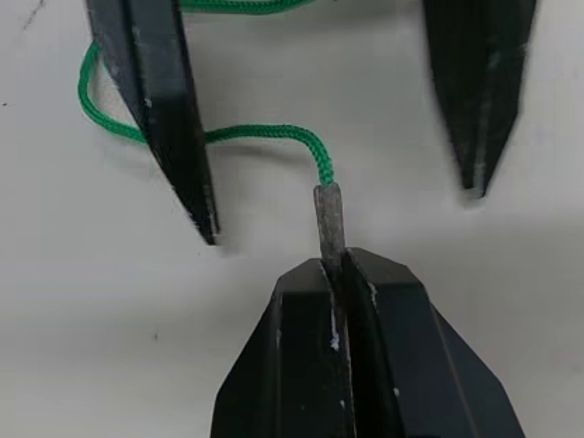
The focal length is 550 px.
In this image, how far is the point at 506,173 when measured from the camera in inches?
4.75

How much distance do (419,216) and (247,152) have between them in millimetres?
40

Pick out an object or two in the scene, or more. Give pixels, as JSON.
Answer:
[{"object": "green lace", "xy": [256, 132]}]

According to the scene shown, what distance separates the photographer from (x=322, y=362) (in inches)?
2.59

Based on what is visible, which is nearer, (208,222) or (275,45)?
(208,222)

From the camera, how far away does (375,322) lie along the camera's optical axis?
0.235 ft

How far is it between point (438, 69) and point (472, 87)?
0.050 ft

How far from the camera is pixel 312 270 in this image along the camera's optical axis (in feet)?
0.30

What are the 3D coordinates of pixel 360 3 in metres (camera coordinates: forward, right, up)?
(0.132, 0.016, 0.051)

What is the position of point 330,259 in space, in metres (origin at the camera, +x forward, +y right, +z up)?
(0.104, 0.007, -0.008)

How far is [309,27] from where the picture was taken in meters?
0.13

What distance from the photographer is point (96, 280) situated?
120mm

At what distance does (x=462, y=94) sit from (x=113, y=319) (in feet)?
0.28

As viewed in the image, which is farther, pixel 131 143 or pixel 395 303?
pixel 131 143

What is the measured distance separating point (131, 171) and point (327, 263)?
5.2 centimetres

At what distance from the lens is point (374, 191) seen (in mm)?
120

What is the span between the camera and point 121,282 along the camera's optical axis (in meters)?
0.12

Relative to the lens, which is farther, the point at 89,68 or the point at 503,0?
the point at 89,68
